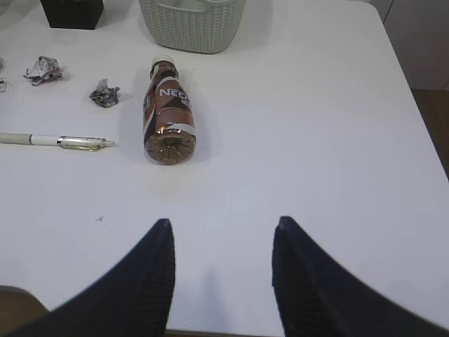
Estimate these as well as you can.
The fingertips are 217 millimetres off the table.
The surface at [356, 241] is 0 millimetres above the table.
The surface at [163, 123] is 58 millimetres above the table.
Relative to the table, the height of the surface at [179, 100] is 54 millimetres.
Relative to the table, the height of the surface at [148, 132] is 49 millimetres.
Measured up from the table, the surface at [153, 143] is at 42 millimetres.
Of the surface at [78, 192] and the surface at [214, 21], the surface at [78, 192] is lower.
